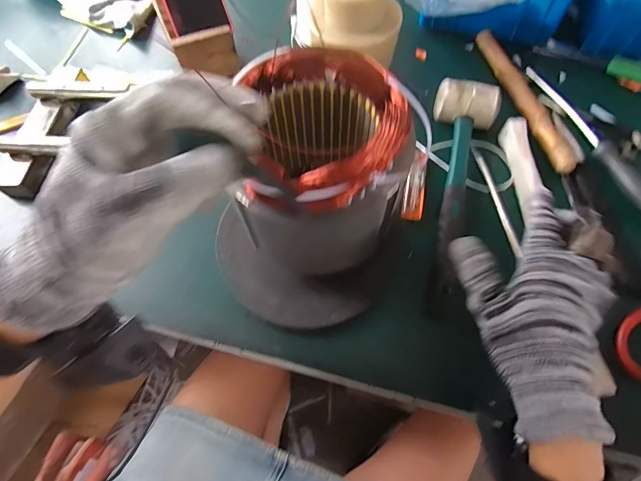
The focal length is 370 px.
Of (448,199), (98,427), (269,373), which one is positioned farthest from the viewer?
(98,427)

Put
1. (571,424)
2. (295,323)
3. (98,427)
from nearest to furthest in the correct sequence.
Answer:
(571,424) → (295,323) → (98,427)

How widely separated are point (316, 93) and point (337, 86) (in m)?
0.021

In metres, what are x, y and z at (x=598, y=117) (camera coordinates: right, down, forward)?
(0.349, -0.155, 0.465)

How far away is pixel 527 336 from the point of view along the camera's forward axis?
23.9 centimetres

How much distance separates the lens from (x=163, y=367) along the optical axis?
105.4 cm

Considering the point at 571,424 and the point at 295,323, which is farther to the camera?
the point at 295,323

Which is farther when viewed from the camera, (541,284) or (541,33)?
(541,33)

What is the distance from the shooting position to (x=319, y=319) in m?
0.364

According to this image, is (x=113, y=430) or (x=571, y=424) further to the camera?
(x=113, y=430)

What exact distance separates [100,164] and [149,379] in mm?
1041

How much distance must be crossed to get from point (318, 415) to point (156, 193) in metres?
1.002

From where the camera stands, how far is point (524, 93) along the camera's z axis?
47.7cm

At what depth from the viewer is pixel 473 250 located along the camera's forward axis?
0.273m

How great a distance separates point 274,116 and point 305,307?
0.184m

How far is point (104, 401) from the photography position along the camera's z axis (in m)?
0.977

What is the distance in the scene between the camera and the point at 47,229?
0.158 meters

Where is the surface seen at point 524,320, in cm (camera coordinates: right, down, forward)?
(13.3, 5.2, 24.1)

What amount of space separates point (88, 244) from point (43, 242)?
0.074ft

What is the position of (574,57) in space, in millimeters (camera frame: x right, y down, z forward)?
(353, -254, 513)

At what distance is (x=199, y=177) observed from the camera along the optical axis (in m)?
0.159

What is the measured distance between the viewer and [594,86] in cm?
50.3

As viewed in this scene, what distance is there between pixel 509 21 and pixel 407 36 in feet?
0.443
